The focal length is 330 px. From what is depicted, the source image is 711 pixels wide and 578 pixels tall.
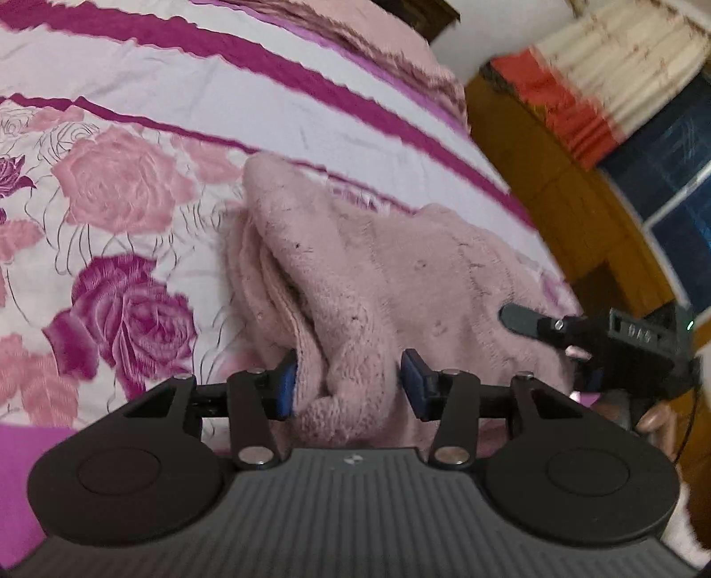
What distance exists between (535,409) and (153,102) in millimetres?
381

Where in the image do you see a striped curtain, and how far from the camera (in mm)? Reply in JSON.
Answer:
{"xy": [600, 76], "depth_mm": 1433}

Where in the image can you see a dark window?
(676,187)

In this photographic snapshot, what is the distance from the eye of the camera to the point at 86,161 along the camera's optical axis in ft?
0.584

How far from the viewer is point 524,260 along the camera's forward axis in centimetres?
67.7

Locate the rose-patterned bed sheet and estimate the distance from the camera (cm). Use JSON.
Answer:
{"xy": [125, 187], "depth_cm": 19.3}

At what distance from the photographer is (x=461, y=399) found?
3.28 inches

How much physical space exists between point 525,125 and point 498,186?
113.1 cm

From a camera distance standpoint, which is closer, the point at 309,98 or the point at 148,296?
the point at 148,296

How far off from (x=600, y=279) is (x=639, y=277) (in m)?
0.209

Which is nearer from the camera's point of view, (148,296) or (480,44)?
(148,296)

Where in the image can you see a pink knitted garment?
(400,276)

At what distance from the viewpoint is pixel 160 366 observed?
0.514ft

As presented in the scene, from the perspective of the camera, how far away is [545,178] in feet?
5.188

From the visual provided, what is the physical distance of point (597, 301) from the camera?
4.125 ft

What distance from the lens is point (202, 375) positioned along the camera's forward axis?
0.547ft

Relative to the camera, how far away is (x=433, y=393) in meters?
0.104

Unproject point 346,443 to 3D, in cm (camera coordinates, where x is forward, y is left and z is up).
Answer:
(12.1, 0.3, -6.5)

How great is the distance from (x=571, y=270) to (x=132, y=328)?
5.677 feet

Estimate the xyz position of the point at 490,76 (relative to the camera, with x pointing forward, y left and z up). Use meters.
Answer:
(1.940, -0.983, 1.463)

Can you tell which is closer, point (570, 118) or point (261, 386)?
point (261, 386)
